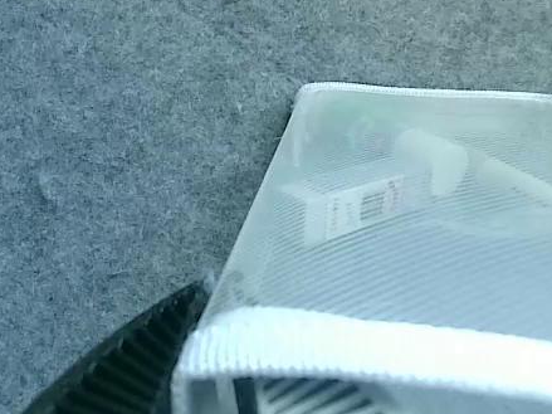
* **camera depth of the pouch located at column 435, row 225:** 25.1cm
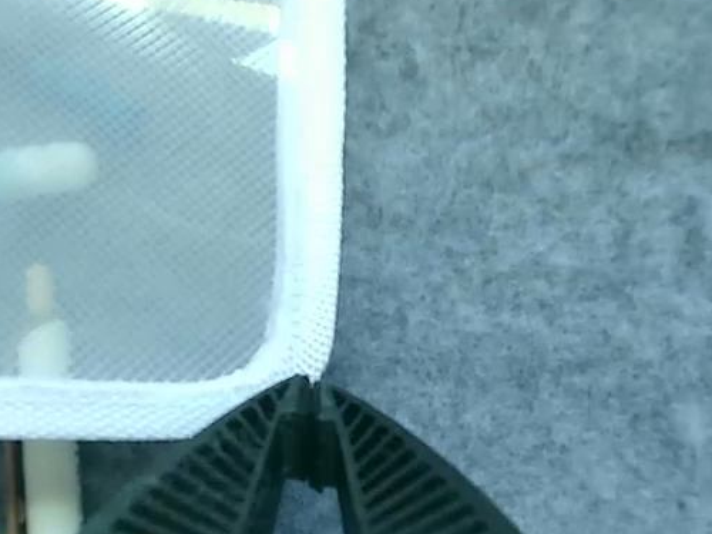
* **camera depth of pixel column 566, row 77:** 14.6cm
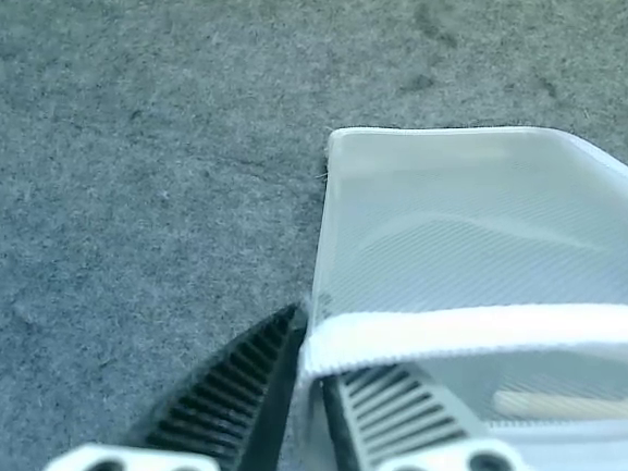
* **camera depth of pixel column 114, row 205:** 28.6cm
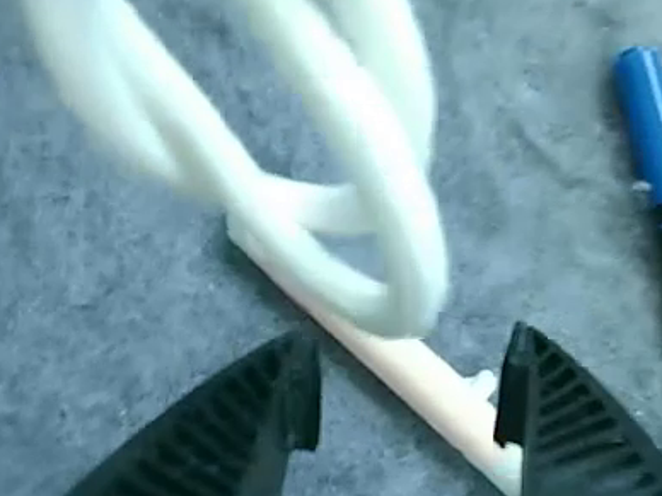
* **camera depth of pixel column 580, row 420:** 10.4cm
